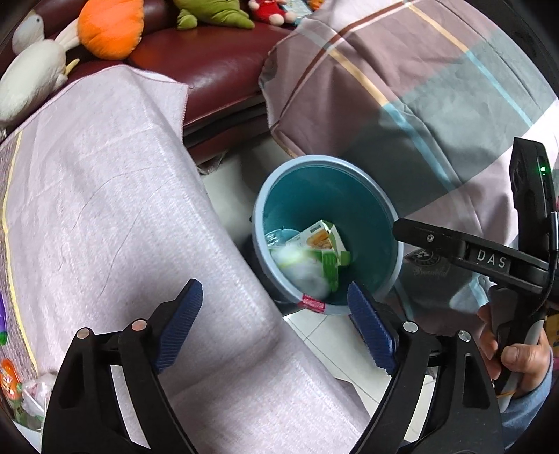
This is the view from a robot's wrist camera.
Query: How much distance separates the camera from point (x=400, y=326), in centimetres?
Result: 6.9 cm
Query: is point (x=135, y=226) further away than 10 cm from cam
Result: yes
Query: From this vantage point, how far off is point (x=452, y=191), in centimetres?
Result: 21.2 cm
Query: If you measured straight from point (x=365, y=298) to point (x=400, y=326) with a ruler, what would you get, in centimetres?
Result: 2.5 cm
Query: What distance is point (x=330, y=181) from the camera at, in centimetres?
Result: 35.7 cm
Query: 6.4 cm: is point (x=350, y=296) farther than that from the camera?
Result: yes
